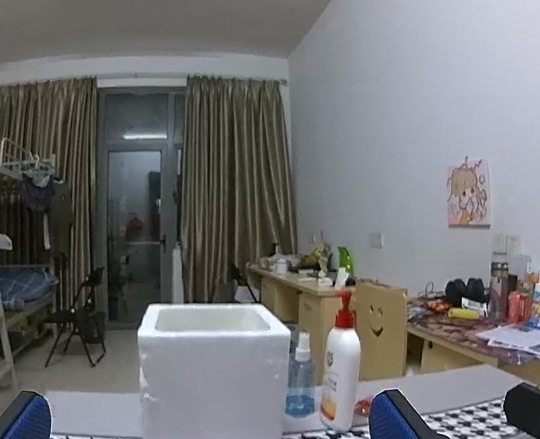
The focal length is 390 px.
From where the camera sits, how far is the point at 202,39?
3.846m

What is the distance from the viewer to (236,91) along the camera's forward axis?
4.148m

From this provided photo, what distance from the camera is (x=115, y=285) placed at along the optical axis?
3.853 metres

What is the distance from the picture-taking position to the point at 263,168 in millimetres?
4159

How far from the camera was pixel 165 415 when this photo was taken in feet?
1.266

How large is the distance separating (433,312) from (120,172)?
11.520ft

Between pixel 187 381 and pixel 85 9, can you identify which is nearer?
pixel 187 381

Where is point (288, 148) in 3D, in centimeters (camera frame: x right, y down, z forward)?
(22.2, -79.2, 429.6)

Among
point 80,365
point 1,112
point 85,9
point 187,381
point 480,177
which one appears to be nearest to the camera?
point 187,381

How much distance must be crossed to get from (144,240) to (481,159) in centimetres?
335.3

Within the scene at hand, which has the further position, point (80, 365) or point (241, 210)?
point (241, 210)

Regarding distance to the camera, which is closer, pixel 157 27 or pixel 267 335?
pixel 267 335

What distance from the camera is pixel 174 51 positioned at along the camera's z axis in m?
4.031

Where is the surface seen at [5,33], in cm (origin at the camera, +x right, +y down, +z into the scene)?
(-252.9, -205.0, 293.4)

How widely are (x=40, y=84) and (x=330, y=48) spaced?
304.2 centimetres

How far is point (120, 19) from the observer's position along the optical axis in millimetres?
3231

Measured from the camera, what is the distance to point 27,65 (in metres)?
3.570

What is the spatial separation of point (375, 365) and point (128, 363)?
214.9 centimetres

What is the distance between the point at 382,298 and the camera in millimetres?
1359

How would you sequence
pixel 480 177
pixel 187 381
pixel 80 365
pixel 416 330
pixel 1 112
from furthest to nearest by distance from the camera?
1. pixel 1 112
2. pixel 80 365
3. pixel 480 177
4. pixel 416 330
5. pixel 187 381

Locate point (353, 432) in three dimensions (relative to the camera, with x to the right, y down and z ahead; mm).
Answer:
(128, 291, 477)

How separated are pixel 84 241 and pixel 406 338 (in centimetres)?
333.8

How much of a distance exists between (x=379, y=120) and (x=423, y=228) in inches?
34.04
